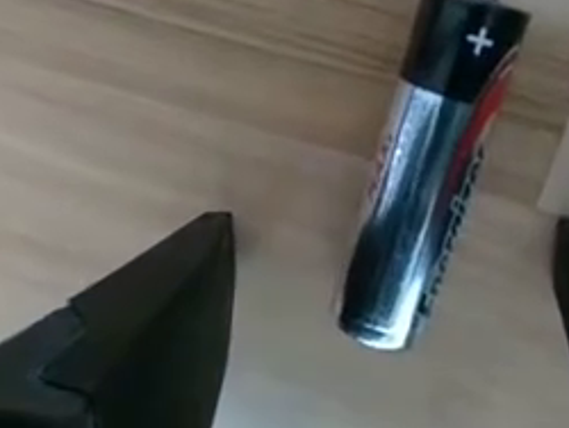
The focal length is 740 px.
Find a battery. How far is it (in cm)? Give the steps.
Location: (465, 37)
Edges: (379, 152), (472, 182)
Size in pixels = √((472 − 379)² + (182 − 152)²) = 98 px
Actual size ≈ 1.3 cm
Depth = focal length × actual size ÷ size in pixels = 740 × 1.3 ÷ 98 = 9.8 cm
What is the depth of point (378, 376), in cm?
11.8
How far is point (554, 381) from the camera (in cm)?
11.7
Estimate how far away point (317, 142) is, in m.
0.110
